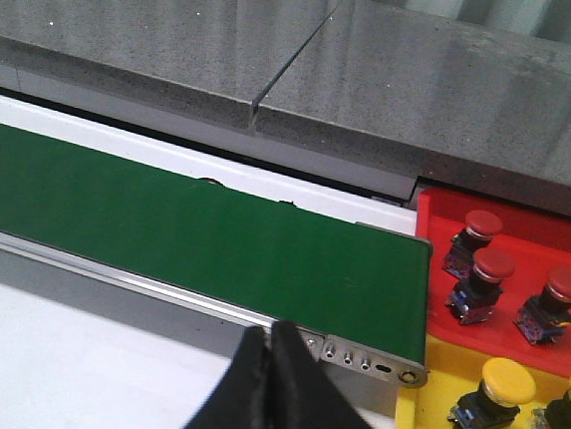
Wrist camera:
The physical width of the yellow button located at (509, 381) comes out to 3.5 centimeters.
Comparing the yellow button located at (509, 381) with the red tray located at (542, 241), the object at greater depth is the red tray.
